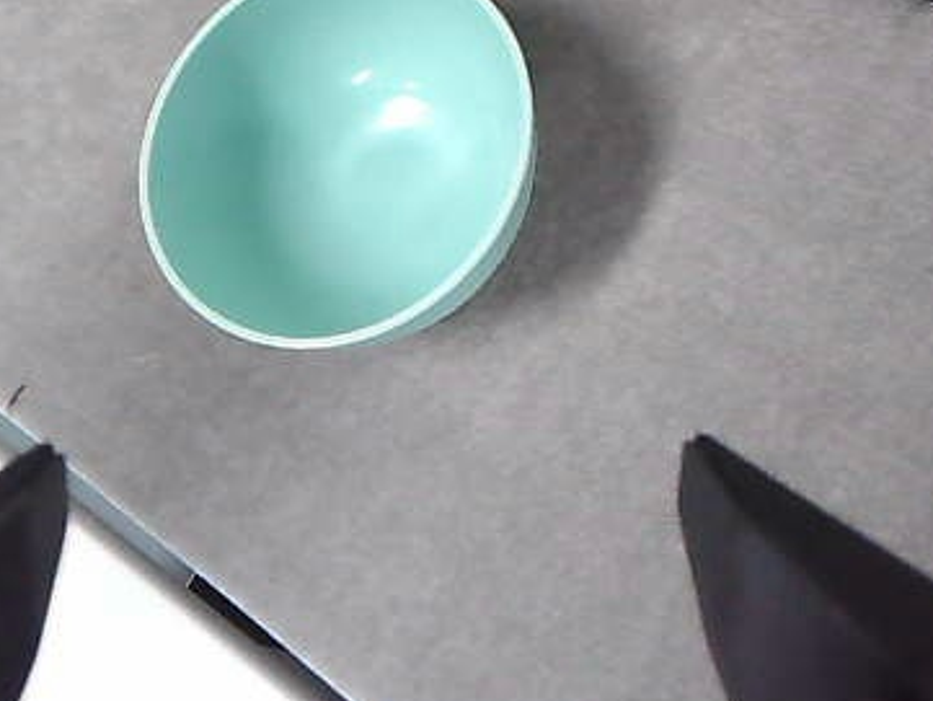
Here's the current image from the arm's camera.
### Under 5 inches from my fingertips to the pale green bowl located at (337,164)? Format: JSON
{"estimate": false}

